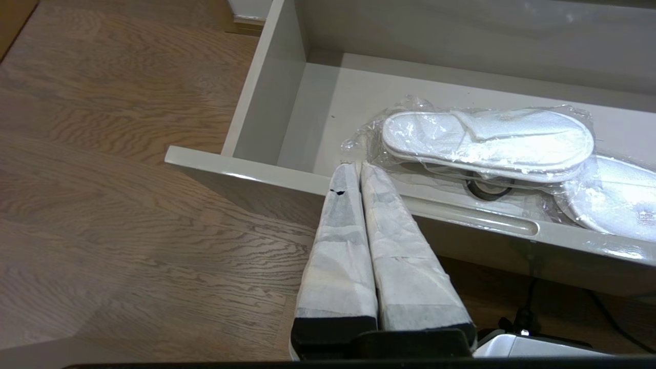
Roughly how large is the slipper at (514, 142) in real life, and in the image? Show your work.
Actual span ≈ 27.8 cm
Endpoints: (382, 129), (592, 151)
Span in pixels = √((592 − 382)² + (151 − 129)²) = 211 px
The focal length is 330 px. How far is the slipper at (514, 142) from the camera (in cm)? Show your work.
Distance = focal length × actual span / span in pixels = 330 × 27.8 / 211 = 43.5 cm
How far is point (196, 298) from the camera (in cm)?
89.3
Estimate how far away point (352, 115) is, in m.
0.552
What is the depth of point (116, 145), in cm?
105.8
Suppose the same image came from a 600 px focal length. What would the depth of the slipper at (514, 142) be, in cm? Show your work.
Distance = focal length × actual span / span in pixels = 600 × 27.8 / 211 = 79.1 cm
